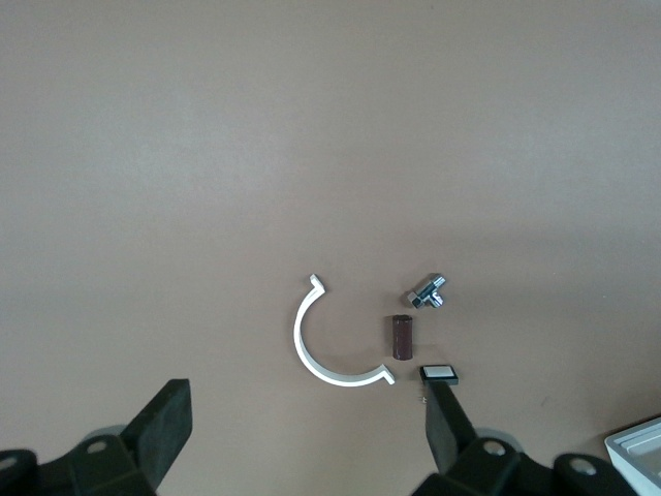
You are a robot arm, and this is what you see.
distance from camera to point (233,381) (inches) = 24.2
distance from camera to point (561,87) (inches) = 21.6
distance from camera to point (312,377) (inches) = 24.1
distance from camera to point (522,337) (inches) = 23.8
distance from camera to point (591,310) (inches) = 23.5
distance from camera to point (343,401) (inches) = 24.4
